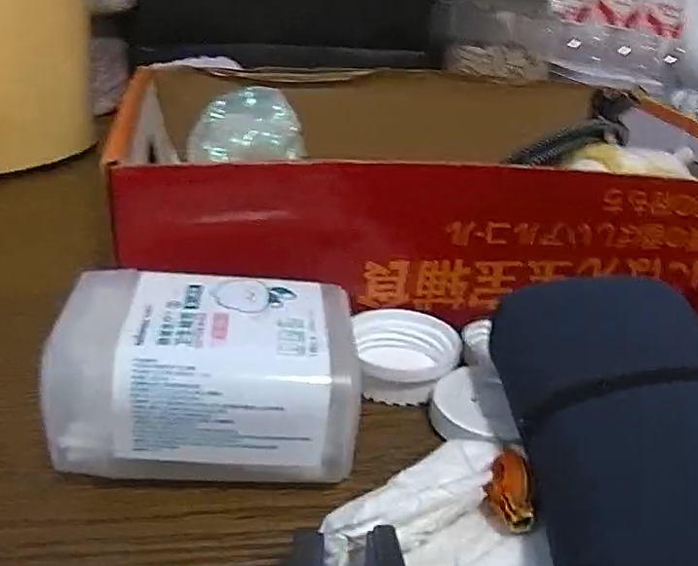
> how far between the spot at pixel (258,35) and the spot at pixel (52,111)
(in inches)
Approx. 8.3 inches.
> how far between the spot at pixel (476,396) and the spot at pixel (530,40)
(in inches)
Approx. 19.4 inches.
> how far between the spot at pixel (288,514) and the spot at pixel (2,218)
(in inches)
Approx. 11.0 inches.
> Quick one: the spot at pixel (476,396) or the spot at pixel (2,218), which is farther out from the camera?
The spot at pixel (2,218).
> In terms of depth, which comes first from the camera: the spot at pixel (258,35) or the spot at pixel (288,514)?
The spot at pixel (288,514).
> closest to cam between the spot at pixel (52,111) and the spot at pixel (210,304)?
The spot at pixel (210,304).
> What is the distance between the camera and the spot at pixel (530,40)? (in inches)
Approx. 24.6 inches.
